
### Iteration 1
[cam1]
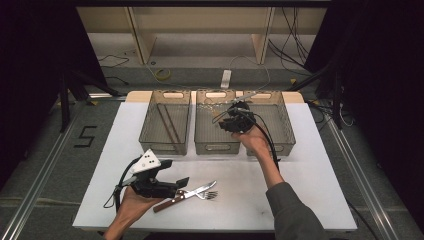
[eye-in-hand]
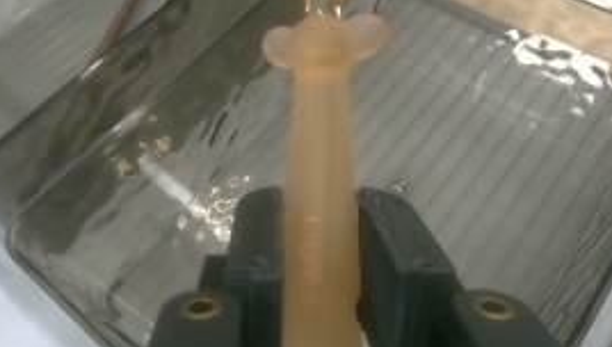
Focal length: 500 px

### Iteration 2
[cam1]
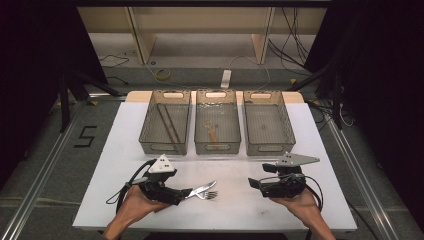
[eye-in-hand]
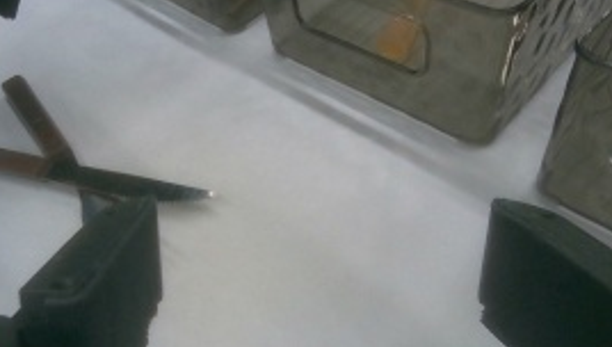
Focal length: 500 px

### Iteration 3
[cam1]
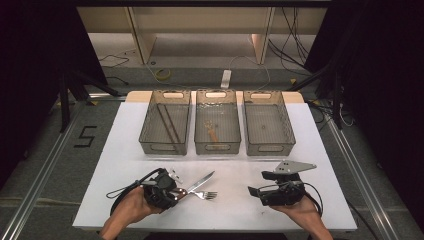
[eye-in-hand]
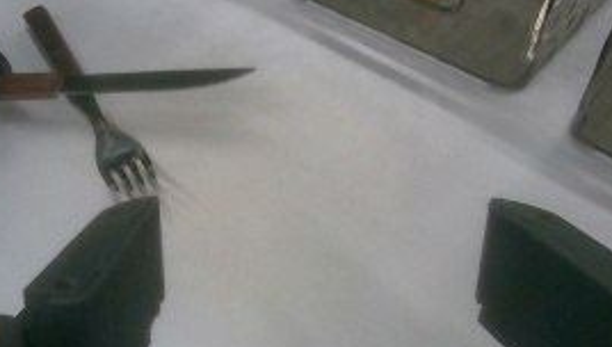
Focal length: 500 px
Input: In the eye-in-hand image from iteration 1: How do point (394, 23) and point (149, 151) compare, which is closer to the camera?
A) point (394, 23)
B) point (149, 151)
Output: B
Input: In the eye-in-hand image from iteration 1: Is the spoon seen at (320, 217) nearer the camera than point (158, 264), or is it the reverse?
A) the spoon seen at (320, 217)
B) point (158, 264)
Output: A
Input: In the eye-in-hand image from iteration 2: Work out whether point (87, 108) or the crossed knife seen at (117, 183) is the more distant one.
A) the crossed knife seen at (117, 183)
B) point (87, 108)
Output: B
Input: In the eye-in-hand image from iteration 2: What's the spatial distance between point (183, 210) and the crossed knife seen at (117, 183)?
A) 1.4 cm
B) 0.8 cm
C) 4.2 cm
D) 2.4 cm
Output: C
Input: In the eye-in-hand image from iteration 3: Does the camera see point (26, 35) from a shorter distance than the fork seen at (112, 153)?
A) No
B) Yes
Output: A
